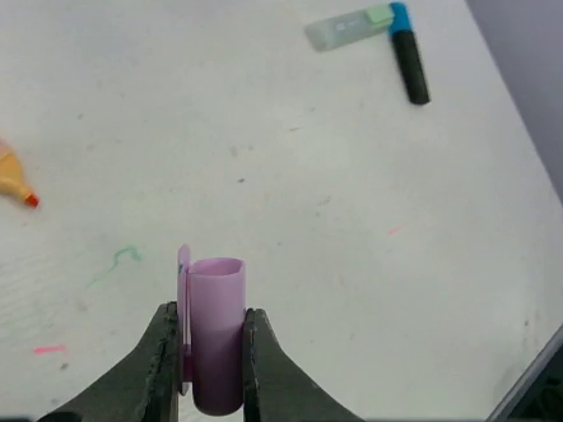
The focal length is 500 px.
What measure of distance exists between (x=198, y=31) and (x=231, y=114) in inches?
2.50

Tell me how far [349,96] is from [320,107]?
0.140ft

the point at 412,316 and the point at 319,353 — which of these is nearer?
the point at 319,353

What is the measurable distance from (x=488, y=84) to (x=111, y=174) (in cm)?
50.4

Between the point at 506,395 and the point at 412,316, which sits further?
the point at 506,395

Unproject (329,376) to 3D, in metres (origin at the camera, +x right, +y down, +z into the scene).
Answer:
(0.031, 0.108, 0.321)

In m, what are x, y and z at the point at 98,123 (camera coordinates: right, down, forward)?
(-0.103, -0.050, 0.277)

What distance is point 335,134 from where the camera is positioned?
405mm

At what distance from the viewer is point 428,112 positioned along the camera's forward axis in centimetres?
50.7

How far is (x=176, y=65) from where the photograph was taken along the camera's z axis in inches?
12.82

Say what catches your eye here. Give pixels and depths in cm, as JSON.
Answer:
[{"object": "pale green highlighter", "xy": [347, 28], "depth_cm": 44.4}, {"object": "small purple pen cap", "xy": [218, 334], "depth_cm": 12.0}]

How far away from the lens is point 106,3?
12.07 inches

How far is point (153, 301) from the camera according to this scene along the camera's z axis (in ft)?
0.861

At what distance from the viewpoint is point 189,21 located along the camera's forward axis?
0.345 m

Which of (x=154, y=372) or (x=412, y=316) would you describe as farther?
(x=412, y=316)

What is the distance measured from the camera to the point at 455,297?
436 mm

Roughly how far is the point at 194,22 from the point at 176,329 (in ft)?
0.920

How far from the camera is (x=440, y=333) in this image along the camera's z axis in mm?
407
